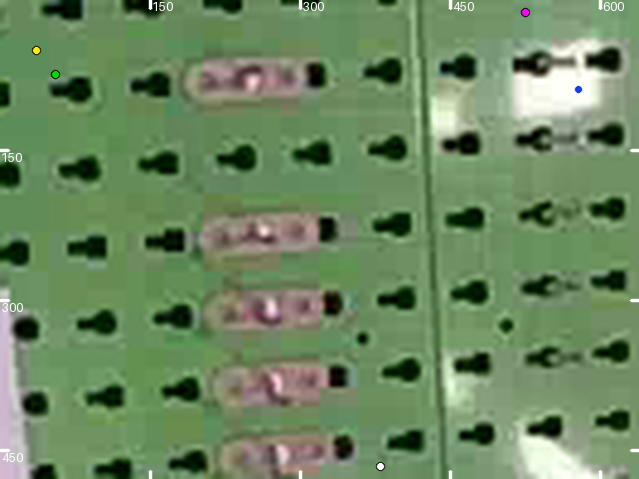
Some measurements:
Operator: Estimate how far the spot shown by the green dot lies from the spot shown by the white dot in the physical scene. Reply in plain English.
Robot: It's about 13.0in.
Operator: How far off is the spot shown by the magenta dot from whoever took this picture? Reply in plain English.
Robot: The depth is 27.4in.
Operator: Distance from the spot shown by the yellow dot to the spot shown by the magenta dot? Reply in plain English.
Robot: Looks like 12.3in.
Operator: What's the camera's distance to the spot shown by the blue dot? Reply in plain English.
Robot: Around 27.7in.
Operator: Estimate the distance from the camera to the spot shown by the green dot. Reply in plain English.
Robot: I'd estimate 26.5in.
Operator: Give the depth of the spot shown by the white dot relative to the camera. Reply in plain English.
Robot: Looks like 27.8in.
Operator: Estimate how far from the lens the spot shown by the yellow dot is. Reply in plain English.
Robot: Around 26.5in.
